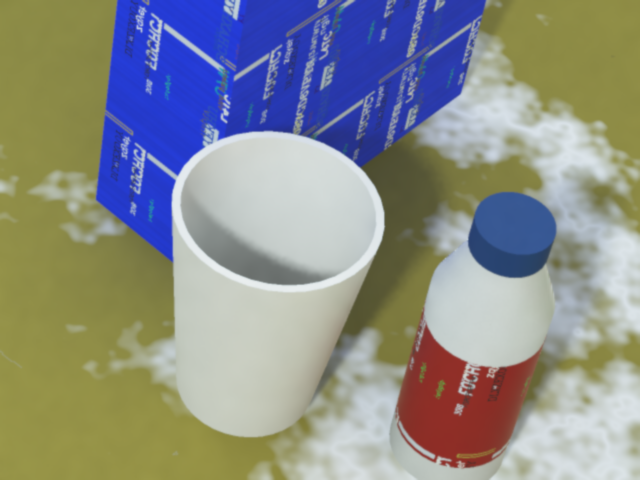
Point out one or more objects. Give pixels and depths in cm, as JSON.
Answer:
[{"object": "bottle", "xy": [477, 344], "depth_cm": 84.9}]

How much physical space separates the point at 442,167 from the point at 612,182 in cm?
7.8

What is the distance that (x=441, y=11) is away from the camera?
38.92 inches

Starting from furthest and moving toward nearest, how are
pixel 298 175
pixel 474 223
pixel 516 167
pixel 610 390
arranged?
pixel 516 167
pixel 610 390
pixel 298 175
pixel 474 223

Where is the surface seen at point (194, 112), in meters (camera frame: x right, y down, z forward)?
(-0.049, -0.050, 0.905)

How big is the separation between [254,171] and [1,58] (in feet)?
0.633

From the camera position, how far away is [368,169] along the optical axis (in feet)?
3.361

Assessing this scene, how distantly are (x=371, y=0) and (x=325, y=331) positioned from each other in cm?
14.4

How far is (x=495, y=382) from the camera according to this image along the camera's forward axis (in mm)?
865

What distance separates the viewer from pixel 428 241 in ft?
3.286

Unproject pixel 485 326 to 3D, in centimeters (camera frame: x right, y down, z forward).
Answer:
(6.0, 3.1, 84.4)

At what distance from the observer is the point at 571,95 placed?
107.4 centimetres

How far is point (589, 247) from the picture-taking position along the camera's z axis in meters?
1.013

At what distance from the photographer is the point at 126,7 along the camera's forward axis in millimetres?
900

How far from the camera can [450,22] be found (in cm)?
100.3

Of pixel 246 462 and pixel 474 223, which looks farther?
pixel 246 462

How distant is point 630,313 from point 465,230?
0.080 m

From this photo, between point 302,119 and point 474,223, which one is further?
point 302,119
